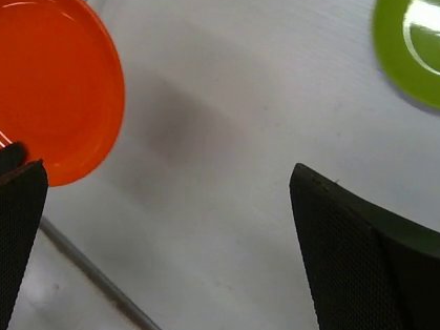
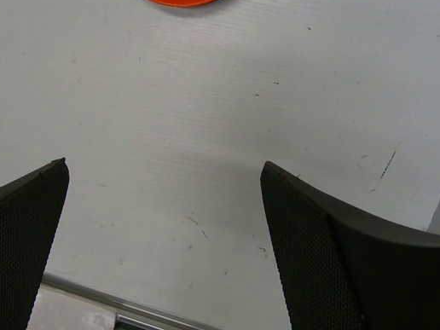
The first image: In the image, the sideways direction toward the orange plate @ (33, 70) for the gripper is left.
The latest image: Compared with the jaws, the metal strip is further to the left in the image.
